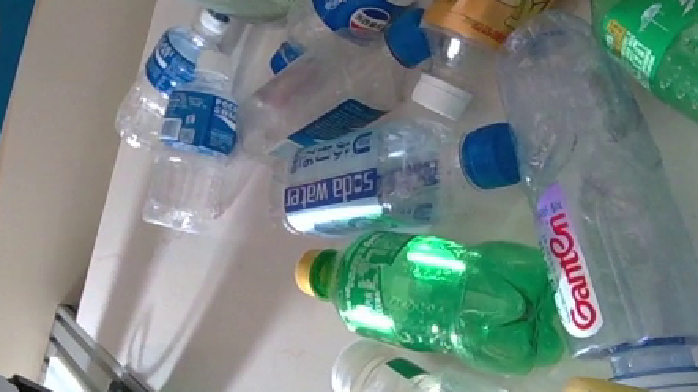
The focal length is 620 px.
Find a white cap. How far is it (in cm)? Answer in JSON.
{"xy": [432, 93], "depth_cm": 33.9}
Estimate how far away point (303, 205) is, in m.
0.382
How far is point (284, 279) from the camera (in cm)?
46.8
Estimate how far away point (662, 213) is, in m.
0.240
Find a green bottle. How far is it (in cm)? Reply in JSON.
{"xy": [412, 293], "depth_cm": 30.2}
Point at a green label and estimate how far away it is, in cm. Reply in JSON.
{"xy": [646, 22], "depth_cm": 23.8}
